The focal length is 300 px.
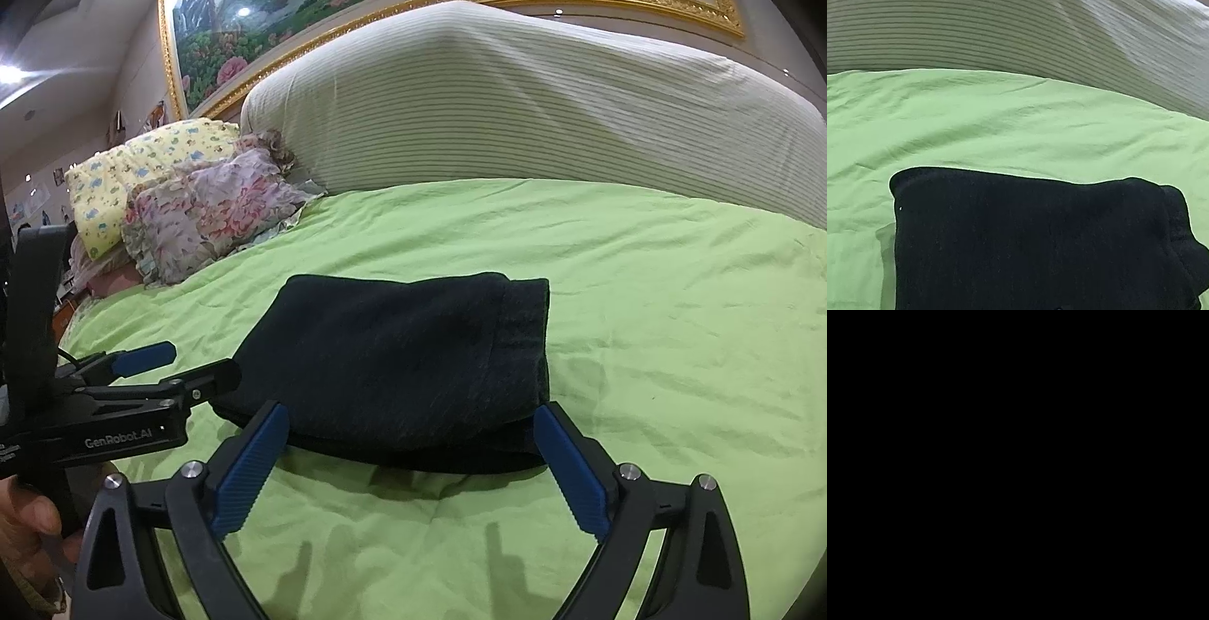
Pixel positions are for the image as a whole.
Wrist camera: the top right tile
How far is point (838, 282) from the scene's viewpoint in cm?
17.7

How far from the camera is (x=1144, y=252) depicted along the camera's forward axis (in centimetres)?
19.4

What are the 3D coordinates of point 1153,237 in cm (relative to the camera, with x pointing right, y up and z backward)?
(10.3, -5.3, -20.3)

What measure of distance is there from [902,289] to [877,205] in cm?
12.6

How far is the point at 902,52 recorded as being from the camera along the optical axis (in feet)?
1.525

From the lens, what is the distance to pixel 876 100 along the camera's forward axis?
1.281 ft

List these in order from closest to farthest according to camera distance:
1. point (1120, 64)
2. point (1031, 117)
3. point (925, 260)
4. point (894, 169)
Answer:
point (925, 260) → point (894, 169) → point (1031, 117) → point (1120, 64)

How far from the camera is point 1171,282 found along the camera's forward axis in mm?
181

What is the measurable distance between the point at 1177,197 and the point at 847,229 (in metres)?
0.286

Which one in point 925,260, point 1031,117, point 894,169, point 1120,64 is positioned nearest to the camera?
point 925,260

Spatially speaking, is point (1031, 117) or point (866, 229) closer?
point (866, 229)

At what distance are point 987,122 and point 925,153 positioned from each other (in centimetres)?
9.5

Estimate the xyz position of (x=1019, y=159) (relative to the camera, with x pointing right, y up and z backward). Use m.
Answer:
(0.002, -0.005, -0.328)

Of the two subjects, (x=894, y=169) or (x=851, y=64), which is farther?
(x=851, y=64)

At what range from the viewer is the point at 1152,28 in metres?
0.548

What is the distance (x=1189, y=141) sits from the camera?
19.20 inches

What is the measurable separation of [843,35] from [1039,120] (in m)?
0.358

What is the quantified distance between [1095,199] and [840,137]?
0.289 m

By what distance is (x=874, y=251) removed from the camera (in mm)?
209

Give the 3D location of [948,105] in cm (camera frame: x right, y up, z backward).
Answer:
(-8.9, 6.6, -39.4)

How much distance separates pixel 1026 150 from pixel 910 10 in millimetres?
297

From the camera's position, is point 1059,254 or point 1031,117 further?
point 1031,117

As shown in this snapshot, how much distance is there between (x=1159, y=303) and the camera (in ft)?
0.557
